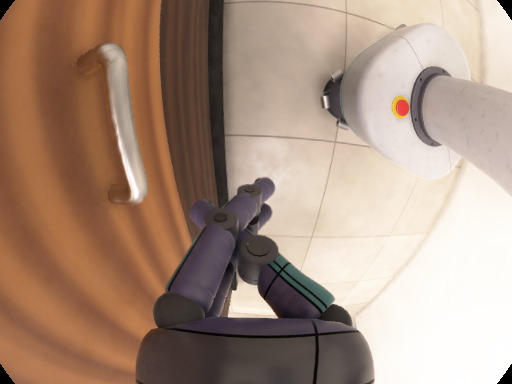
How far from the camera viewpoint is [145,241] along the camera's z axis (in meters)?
0.182

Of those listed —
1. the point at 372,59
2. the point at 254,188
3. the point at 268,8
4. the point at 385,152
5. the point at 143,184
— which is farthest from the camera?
the point at 268,8

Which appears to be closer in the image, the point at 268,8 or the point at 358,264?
the point at 268,8

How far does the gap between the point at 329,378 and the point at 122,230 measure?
188 mm

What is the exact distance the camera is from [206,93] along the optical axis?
44.5 centimetres

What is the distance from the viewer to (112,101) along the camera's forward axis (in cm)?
7.2

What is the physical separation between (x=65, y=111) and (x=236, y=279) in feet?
3.669

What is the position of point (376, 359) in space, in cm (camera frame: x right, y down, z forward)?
(100.1, 139.1, 84.9)

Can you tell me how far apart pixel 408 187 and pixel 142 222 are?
0.925m

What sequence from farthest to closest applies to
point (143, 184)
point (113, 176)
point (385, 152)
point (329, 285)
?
1. point (329, 285)
2. point (385, 152)
3. point (113, 176)
4. point (143, 184)

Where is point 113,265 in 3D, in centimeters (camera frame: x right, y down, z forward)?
(-13.0, 6.7, 12.6)

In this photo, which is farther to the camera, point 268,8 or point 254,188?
point 268,8

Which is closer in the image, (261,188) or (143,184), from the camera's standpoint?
(261,188)

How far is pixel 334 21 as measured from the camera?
0.352 metres

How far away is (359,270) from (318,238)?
1.545 ft

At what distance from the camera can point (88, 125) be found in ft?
0.304

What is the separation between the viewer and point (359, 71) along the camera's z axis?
0.262m

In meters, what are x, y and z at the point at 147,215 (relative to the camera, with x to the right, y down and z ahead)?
(-0.125, 0.027, 0.188)

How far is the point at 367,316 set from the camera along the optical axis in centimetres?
123.0

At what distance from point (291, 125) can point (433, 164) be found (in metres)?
0.437

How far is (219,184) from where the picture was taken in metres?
0.626

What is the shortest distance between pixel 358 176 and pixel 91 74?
2.476 feet

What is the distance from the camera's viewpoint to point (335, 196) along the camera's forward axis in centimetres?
68.8
